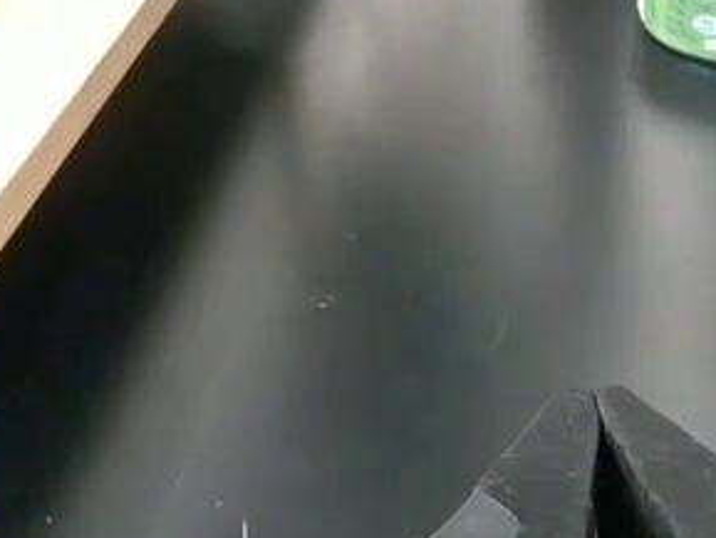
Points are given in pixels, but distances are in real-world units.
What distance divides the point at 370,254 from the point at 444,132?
0.06 m

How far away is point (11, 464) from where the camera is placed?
247 millimetres

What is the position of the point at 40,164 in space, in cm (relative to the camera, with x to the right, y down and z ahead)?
(-9.5, -3.2, 27.4)

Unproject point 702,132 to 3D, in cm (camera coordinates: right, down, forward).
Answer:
(11.9, -4.8, 26.3)

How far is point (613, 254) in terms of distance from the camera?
23.8 centimetres

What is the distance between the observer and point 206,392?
0.803 feet

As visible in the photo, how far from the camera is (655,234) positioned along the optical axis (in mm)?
239

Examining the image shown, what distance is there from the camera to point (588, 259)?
9.44 inches

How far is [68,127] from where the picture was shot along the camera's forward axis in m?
0.28

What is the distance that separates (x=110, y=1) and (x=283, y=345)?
0.16m

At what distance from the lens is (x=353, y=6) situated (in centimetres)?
36.6

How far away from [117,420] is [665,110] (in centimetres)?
20.5

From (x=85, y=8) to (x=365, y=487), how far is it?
0.22 meters

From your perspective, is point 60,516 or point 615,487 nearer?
point 615,487

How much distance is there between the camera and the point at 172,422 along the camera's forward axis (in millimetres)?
241

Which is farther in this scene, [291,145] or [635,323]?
[291,145]

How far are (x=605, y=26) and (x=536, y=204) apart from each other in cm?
10.3

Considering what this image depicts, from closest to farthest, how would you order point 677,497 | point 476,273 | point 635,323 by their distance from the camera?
point 677,497 → point 635,323 → point 476,273

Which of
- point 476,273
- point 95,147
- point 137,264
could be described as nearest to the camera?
point 476,273

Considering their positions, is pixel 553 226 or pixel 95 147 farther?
pixel 95 147

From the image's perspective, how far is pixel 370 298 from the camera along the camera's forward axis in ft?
0.83

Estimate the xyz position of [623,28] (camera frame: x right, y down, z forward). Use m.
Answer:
(0.106, -0.097, 0.311)
